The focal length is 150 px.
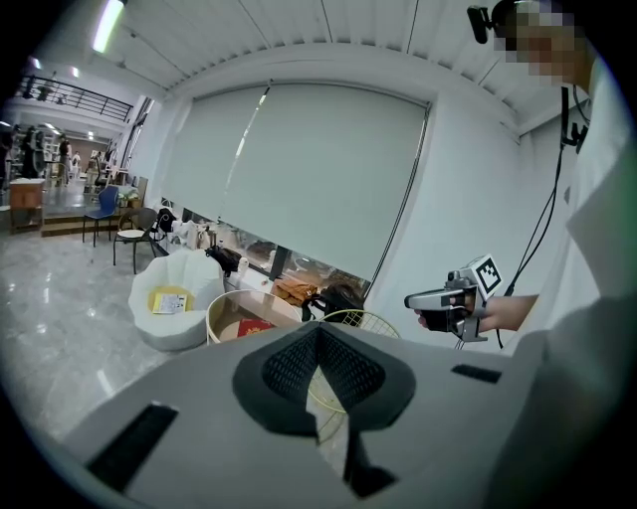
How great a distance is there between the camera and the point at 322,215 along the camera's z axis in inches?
48.89

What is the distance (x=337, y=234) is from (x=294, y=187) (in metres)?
0.575

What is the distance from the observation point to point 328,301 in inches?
42.21

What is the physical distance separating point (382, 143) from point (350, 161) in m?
0.334

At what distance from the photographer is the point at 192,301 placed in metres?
0.983

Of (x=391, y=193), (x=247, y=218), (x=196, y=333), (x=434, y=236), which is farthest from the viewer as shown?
(x=247, y=218)

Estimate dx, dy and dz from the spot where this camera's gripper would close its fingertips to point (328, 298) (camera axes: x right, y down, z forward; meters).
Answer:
(0.065, 0.274, 0.949)

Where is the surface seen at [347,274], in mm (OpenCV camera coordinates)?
(274, 201, 1393)

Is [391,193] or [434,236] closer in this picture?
[434,236]

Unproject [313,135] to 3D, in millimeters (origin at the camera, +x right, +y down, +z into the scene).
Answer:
(-53, -1093, 1177)

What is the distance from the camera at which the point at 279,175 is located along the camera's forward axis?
128.8cm

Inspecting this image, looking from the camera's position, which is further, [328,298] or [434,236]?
[328,298]

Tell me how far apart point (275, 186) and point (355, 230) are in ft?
2.763

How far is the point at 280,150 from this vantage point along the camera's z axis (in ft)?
4.129

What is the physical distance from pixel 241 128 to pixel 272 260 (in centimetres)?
167.5

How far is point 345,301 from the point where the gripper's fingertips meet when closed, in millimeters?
1029

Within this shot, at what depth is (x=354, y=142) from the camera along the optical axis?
111.1 centimetres

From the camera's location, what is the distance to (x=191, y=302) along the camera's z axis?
0.971m

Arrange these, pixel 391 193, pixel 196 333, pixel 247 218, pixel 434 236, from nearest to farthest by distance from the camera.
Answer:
1. pixel 434 236
2. pixel 196 333
3. pixel 391 193
4. pixel 247 218

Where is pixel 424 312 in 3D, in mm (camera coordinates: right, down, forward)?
(208, 116, 249)

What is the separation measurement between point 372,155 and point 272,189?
947 mm

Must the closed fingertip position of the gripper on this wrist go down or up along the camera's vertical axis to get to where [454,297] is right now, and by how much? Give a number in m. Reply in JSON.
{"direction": "down", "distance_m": 0.022}

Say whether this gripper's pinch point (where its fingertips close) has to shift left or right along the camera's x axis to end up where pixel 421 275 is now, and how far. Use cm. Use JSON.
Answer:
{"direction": "right", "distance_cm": 51.2}

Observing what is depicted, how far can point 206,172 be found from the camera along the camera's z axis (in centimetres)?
148.6

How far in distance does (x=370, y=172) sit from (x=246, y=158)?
1265 mm

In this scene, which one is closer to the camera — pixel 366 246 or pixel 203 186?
pixel 366 246

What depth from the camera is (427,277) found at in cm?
62.8
